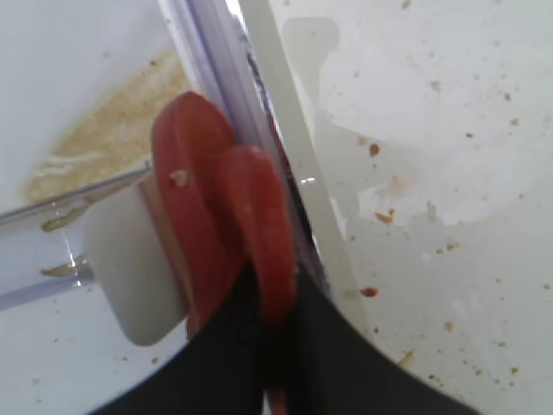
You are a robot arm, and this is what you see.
### Is the distance from the camera to the surface at [209, 147] smaller than the distance from the camera to the surface at [534, 93]? Return a boolean.
True

### Say which is more distant from the camera: the surface at [403, 150] or the surface at [267, 212]. Reply in plain English.
The surface at [403, 150], I'd say.

### Measure how far the surface at [403, 150] and the surface at [209, 147] are from each other. (in cm) Reply in plain English.
My estimate is 7.0 cm.

### distance from camera to the surface at [487, 225] (cm)? Reply in plain English.
It's 16.4 cm away.

